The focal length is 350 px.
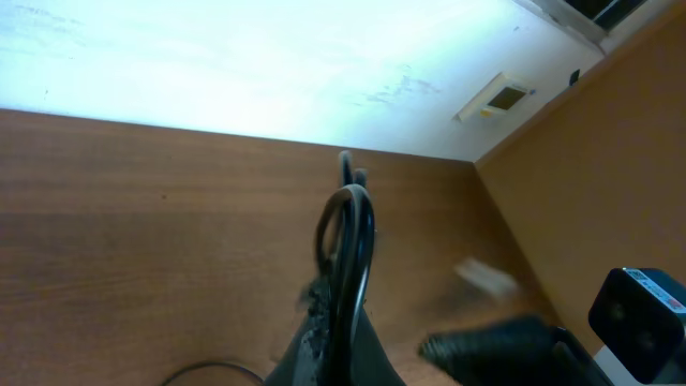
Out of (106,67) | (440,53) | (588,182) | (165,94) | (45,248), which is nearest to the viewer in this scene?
(45,248)

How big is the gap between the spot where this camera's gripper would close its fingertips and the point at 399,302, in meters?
0.504

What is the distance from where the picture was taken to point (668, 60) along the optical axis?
644 millimetres

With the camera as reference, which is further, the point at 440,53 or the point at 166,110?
the point at 440,53

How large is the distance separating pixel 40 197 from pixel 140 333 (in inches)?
7.69

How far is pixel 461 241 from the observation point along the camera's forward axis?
29.22 inches

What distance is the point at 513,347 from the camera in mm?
202

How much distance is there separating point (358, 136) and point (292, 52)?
255 mm

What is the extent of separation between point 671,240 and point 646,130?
0.212 m

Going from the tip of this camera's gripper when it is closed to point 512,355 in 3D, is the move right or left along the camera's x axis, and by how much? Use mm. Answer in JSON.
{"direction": "right", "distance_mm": 101}

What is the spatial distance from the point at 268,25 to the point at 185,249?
304 mm

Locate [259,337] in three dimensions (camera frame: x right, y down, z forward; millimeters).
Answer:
(-104, 178, 431)

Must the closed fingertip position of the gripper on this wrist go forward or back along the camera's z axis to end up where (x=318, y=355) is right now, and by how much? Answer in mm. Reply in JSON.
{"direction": "back", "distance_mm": 32}

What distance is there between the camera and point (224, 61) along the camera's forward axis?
46.5 centimetres

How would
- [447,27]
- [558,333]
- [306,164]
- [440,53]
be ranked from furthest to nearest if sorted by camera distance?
[306,164] → [440,53] → [447,27] → [558,333]

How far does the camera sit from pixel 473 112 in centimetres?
72.2

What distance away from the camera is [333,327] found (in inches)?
2.94

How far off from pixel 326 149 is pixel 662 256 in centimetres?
66.0

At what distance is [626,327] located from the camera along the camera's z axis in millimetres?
175

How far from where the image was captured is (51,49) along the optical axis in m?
0.385

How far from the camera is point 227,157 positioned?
556 mm

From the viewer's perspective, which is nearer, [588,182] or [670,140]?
[670,140]

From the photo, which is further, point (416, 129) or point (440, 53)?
point (416, 129)

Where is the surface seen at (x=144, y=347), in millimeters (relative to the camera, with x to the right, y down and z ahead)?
(-211, 163, 365)

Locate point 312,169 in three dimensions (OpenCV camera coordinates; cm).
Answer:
(-5.7, -4.3, 63.6)

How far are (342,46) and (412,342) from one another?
45.8 centimetres

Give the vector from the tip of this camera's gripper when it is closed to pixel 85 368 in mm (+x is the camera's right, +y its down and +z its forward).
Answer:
(-249, 135, 238)
